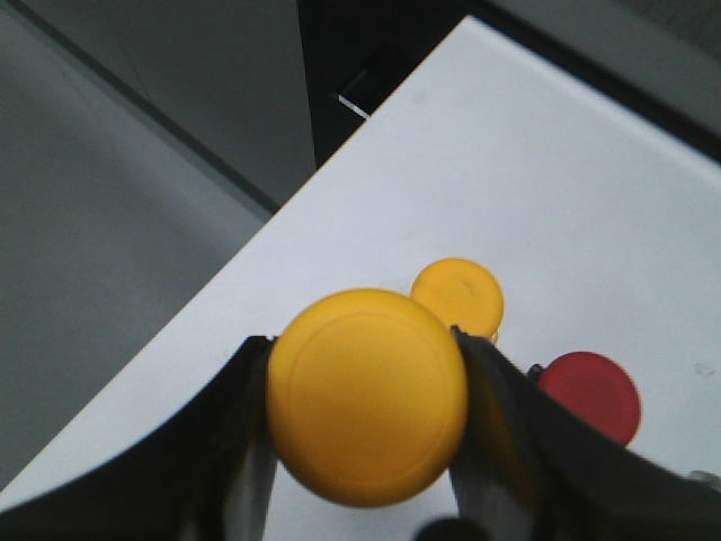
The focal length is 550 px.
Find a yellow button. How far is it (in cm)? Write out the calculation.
Position in the image: (368, 411)
Edges: (367, 289), (367, 507)
Size in pixels = 507 − 289 = 218 px
True size ≈ 4.0 cm
Depth = focal length × true size ÷ size in pixels = 550 × 4.0 ÷ 218 = 10.1 cm
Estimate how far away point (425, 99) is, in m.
0.356
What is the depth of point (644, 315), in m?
0.299
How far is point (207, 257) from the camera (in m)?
1.139
